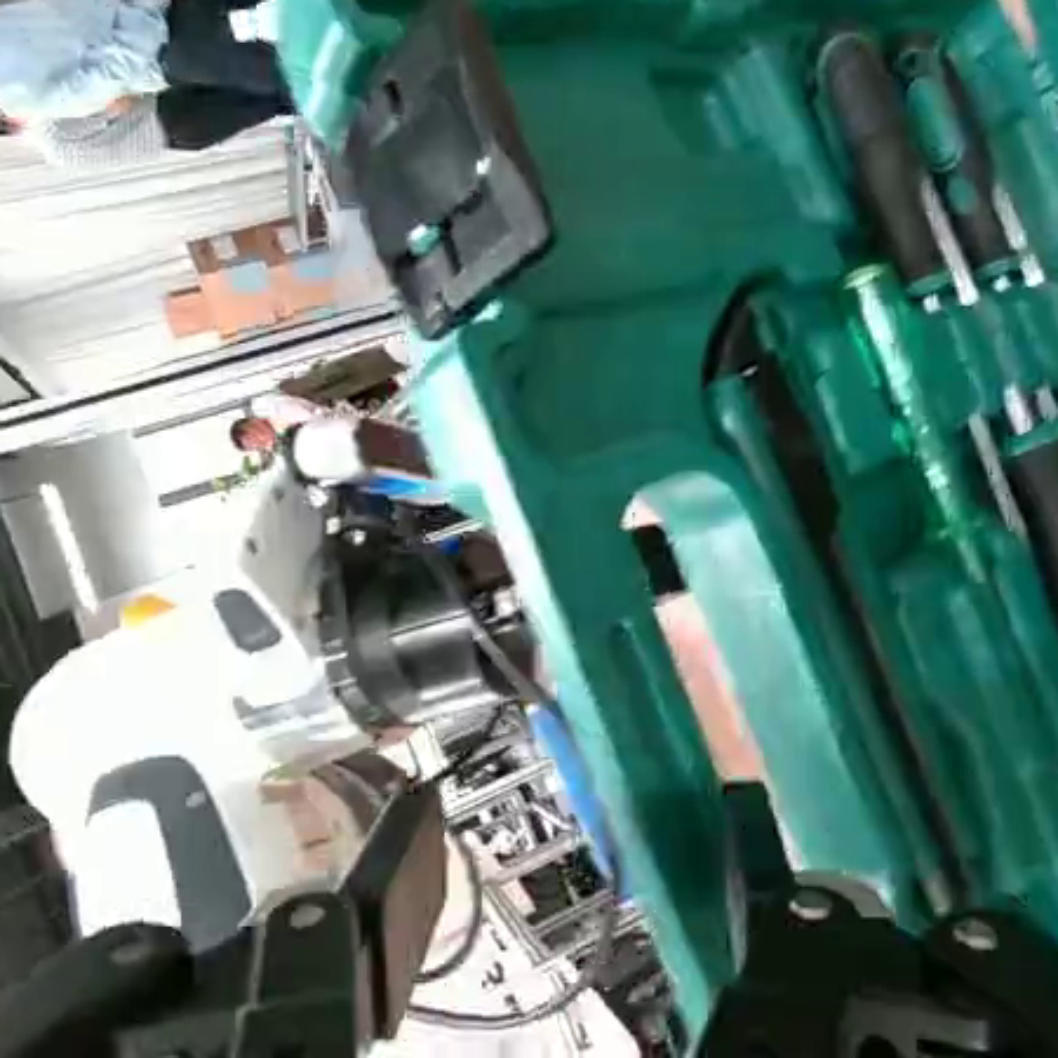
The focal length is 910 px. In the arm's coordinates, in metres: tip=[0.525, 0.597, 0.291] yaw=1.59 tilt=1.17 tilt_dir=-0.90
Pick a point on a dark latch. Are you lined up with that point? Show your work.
Dark latch: at (445, 151)
Where the gripper would land if lowered vertically: (703, 759)
Offset right in the picture ≈ -0.065 m
Offset up in the picture ≈ 0.091 m
Picture right, in the arm's axes = (cos(yaw), sin(yaw)) = (cos(1.59), sin(1.59)) = (-0.019, 1.000)
Picture up, in the arm's axes = (-sin(yaw), cos(yaw)) = (-1.000, -0.019)
Move = offset right · picture right + offset up · picture up = -0.065 · (-0.019, 1.000) + 0.091 · (-1.000, -0.019) = (-0.090, -0.067) m
Target = tip + move = (0.525, 0.597) + (-0.090, -0.067) = (0.435, 0.530) m
Distance to move = √((-0.090)² + (-0.067)²) = 0.112 m
Lined up (within 0.02 m)? 0.112 ≥ 0.02, so no
